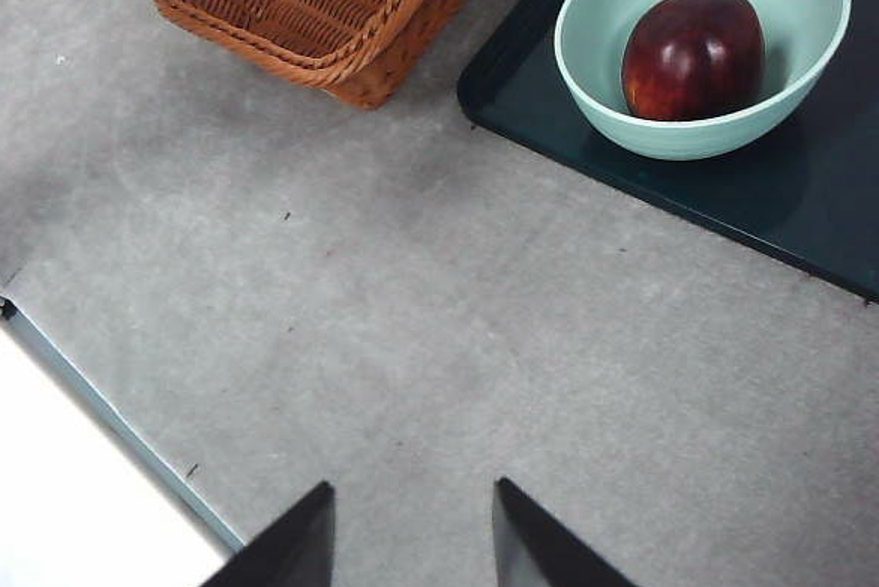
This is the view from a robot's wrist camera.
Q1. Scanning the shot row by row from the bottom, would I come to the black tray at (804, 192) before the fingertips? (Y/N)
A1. N

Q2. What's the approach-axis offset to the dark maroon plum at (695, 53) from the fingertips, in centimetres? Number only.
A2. 21.1

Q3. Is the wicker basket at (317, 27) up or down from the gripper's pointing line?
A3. up

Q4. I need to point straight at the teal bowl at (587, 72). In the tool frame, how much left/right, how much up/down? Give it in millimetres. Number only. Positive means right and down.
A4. [86, -74]

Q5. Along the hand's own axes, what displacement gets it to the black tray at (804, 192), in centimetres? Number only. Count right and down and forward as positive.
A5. [17.8, -2.3, 20.7]

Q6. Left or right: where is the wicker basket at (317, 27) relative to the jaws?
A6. left

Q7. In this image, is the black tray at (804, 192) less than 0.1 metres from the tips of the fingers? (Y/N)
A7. N

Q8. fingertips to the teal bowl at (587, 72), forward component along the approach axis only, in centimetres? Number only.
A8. 25.4

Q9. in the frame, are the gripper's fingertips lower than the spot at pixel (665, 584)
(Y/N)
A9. N

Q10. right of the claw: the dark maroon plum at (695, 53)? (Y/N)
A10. Y

